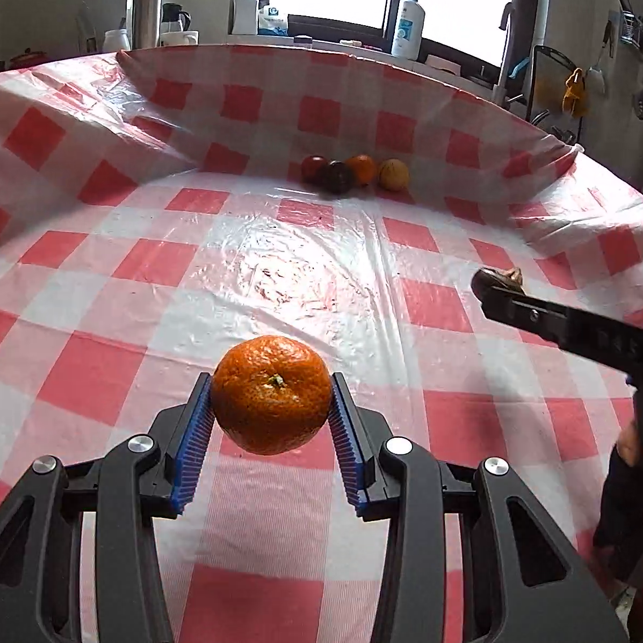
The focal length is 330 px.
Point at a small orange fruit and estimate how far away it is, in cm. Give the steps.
Pixel: (270, 384)
Opposite edges: (214, 412), (329, 376)
Span in pixels = √((329 - 214)² + (412 - 376)²) = 121 px
Physical span ≈ 4.0 cm
Depth = focal length · physical span / span in pixels = 330 · 4.0 / 121 = 10.9 cm
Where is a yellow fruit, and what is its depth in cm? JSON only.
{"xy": [392, 171], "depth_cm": 39.4}
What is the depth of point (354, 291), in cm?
25.0
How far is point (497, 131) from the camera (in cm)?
38.5
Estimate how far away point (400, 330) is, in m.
0.223
